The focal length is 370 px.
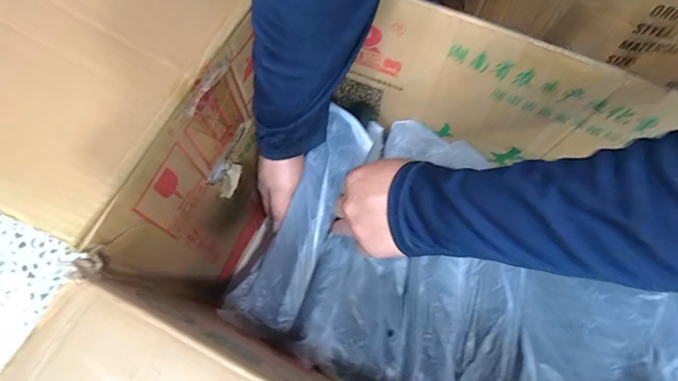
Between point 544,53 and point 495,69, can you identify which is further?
point 495,69

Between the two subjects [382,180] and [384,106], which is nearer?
[382,180]

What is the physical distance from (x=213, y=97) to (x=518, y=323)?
0.370 metres

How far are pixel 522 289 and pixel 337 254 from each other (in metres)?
0.201

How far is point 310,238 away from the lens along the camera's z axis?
0.397 meters

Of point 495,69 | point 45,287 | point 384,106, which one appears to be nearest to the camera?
point 495,69

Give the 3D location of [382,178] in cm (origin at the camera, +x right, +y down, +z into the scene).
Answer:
(3.7, -1.0, 31.5)

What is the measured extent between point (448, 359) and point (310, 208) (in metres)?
0.228

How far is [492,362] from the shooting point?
1.281ft

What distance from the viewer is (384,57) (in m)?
0.389

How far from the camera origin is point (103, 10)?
0.281 m

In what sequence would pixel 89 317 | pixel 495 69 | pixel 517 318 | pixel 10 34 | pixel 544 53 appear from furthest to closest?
pixel 517 318 → pixel 495 69 → pixel 544 53 → pixel 10 34 → pixel 89 317

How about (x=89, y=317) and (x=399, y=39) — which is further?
(x=399, y=39)

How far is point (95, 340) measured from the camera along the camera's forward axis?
0.215m

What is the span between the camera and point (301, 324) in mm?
386

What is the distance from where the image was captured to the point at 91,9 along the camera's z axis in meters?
0.277

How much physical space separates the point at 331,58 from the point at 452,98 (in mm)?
149

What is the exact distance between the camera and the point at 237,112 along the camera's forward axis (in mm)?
369

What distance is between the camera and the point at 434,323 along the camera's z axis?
0.416 m

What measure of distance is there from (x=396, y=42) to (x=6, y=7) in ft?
1.005

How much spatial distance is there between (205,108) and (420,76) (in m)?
0.220

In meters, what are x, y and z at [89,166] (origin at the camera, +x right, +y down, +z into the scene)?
(-0.165, -0.016, 0.247)

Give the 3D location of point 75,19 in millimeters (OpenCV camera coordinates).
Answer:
(-192, -125, 271)
